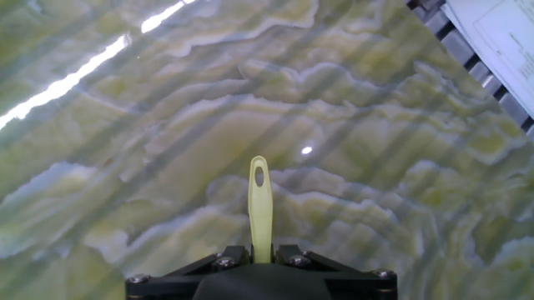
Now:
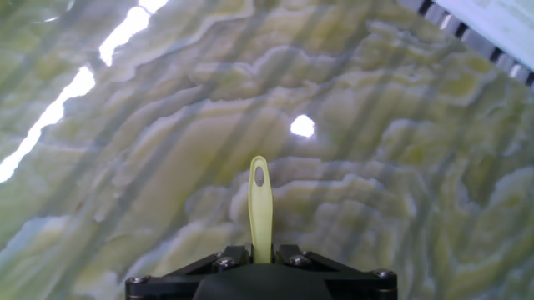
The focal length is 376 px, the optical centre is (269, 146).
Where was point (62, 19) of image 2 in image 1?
out of view
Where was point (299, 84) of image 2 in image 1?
[339, 102]
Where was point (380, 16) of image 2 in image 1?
[428, 59]
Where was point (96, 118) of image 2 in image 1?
[144, 84]
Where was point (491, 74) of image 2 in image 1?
[520, 141]
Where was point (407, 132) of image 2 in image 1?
[431, 174]
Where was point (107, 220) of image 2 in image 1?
[129, 182]
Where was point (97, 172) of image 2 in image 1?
[131, 135]
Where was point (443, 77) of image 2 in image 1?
[475, 131]
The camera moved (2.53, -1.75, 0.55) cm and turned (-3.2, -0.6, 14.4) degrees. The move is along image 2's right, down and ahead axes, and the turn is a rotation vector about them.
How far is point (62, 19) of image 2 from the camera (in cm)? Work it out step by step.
In image 1: out of view, so can't triangulate
Depth ≈ 29.4 cm
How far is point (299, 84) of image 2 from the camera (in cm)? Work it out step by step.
In image 1: (339, 102)
Lens distortion: small
Corrected for the turn = (339, 102) rotated by (3.2, 0.6, -14.4) degrees = (328, 64)
Disparity in x = 328 - 299 = 29 px
Pixels from centre = 328 - 269 = 59 px
Depth = (focal length * move right - pixels from centre * move ahead) / disparity = (376 * 2.53 - 59 * 0.55) / 29 = (951.28 - 32.45) / 29 = 918.83 / 29 = 31.7 cm
